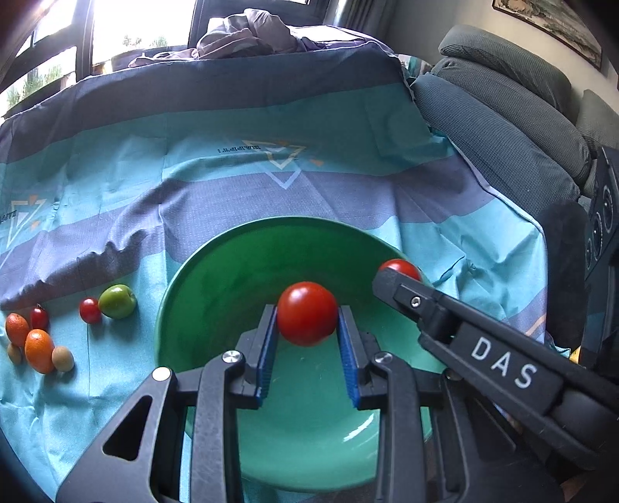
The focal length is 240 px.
- Under 10cm from the camera, the spot at (x=382, y=326)?
a. Yes
b. No
- b.
- Determine whether the spot at (x=248, y=369) or the spot at (x=212, y=225) is closer to the camera.
a. the spot at (x=212, y=225)
b. the spot at (x=248, y=369)
- b.
- Does the spot at (x=423, y=189) lie farther from the camera than the spot at (x=482, y=244)?
a. Yes
b. No
- a.
- How far back from the lens is the spot at (x=134, y=375)?
a. 99.6cm
b. 52.6cm
c. 14.6cm
d. 27.7cm
- c.
- What's the distance to the spot at (x=394, y=256) from the camera position?
a. 9.2cm
b. 20.1cm
c. 95.4cm
d. 43.8cm
- b.
